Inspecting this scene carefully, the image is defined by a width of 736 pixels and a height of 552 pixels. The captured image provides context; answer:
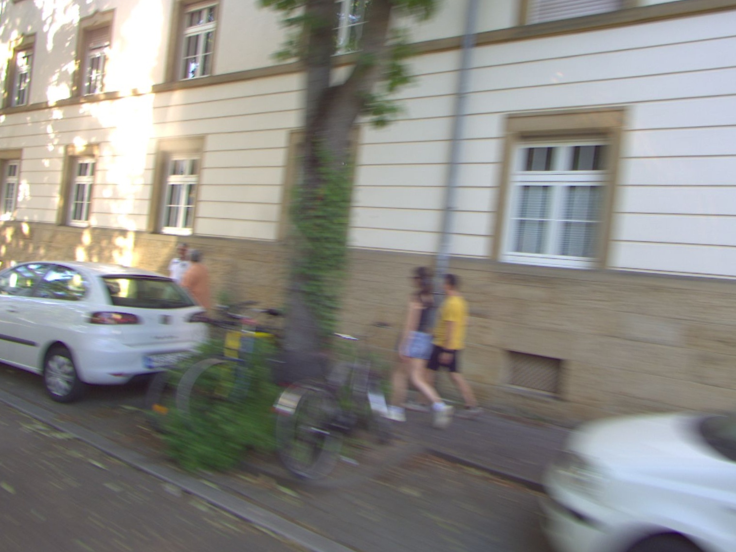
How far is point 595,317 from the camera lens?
18.9 feet

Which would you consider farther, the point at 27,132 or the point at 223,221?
the point at 27,132

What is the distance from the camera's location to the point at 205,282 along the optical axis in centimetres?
870

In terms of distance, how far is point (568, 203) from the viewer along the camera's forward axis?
20.9ft

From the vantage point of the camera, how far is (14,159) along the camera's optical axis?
1430 cm

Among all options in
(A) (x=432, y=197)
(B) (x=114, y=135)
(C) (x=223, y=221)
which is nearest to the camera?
(A) (x=432, y=197)

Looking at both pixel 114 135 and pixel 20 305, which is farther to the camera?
pixel 114 135

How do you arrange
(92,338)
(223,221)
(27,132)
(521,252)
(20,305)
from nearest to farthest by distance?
(92,338) < (20,305) < (521,252) < (223,221) < (27,132)

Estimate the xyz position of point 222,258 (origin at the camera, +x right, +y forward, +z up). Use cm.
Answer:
(-279, 936, 31)

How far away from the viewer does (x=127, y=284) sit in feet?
18.2

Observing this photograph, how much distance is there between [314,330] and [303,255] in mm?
689

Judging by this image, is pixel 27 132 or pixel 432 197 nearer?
pixel 432 197

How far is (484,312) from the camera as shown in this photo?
256 inches

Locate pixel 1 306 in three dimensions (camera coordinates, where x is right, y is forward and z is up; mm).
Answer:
(-4213, 5738, -345)

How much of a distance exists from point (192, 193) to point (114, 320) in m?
5.65

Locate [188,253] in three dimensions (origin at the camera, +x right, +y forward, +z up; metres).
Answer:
(-3.46, 9.48, 0.42)

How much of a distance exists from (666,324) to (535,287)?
154cm

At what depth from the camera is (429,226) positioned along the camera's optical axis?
7.11m

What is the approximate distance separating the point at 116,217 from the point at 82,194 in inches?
97.9

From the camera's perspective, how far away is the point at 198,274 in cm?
857

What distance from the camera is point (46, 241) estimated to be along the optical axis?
12.9 metres

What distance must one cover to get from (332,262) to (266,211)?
4774 mm

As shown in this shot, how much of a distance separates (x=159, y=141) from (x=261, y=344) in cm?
770
